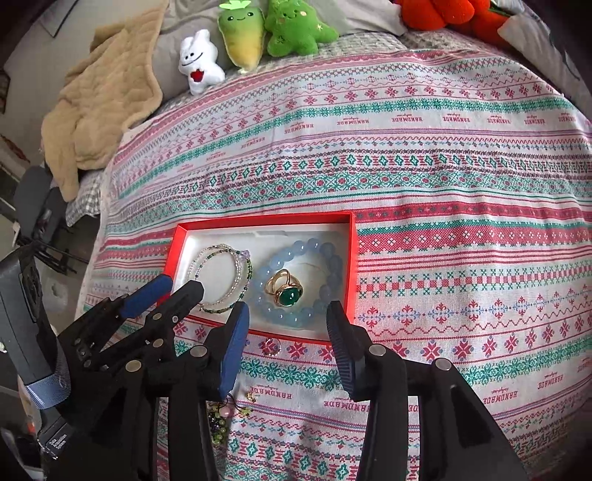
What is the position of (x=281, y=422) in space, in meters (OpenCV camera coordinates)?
(-0.007, 0.156, 0.163)

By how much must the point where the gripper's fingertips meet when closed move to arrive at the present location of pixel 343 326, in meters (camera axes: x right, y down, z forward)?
(0.022, -0.003, -0.036)

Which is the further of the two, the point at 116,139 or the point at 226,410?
the point at 116,139

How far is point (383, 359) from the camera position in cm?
7.0

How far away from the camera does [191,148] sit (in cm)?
35.4

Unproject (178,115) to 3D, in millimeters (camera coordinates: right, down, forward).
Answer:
(-232, -281, 375)

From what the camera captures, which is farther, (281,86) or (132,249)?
(132,249)

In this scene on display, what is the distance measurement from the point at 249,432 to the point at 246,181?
0.276 meters

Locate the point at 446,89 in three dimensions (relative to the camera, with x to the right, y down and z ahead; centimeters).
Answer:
(21.7, -22.2, 19.8)

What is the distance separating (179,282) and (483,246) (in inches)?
11.69

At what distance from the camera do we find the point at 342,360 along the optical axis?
0.267 ft

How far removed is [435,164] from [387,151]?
5.7 cm

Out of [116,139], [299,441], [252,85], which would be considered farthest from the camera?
[116,139]

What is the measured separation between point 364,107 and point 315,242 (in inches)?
8.34

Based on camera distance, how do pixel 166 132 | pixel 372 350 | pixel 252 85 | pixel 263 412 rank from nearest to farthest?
pixel 372 350 → pixel 263 412 → pixel 252 85 → pixel 166 132

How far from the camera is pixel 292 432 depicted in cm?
15.6

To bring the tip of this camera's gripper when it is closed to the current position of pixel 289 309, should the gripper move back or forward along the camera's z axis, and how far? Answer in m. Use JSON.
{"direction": "forward", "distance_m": 0.037}

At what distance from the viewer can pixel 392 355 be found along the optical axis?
0.233 feet

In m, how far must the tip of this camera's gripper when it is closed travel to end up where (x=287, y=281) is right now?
0.039

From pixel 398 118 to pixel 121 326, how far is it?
481 mm

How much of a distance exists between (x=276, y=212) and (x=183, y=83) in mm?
627

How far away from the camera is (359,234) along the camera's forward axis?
206 millimetres

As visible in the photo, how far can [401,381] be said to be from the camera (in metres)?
0.058

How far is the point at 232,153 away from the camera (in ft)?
1.023

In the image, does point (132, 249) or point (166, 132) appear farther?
point (166, 132)

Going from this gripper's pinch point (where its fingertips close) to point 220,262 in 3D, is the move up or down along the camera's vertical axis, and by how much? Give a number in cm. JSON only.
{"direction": "up", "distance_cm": 2.4}

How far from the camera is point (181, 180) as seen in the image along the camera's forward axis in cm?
31.8
